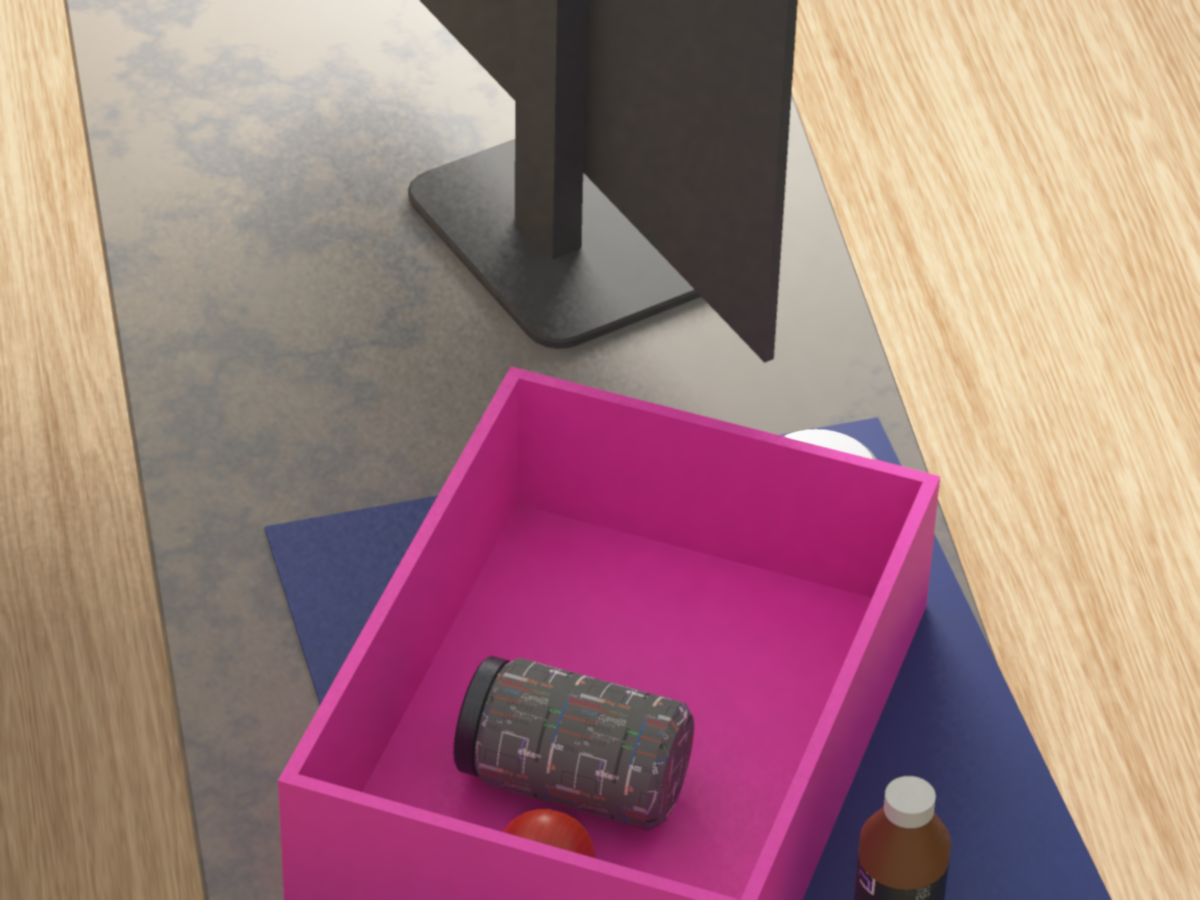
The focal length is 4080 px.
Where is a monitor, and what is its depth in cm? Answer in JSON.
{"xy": [624, 162], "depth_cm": 289.3}
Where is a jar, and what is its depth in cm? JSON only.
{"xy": [574, 741], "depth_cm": 255.0}
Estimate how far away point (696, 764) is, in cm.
263.7
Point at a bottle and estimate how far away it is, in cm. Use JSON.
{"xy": [904, 846], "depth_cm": 244.8}
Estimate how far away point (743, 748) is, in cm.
264.8
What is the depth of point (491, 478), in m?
2.73
